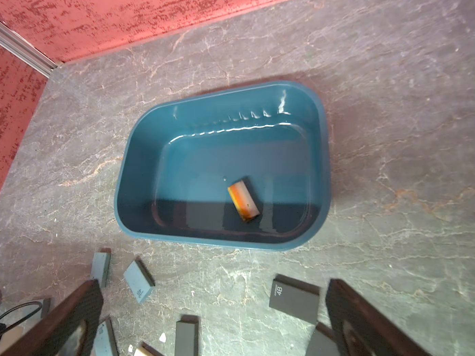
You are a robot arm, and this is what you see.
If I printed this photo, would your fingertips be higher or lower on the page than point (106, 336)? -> higher
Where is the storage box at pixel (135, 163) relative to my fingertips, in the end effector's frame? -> left 0.109m, down 0.052m and forward 0.221m
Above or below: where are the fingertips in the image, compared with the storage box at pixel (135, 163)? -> below
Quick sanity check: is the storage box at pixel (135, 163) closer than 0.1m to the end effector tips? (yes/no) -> no
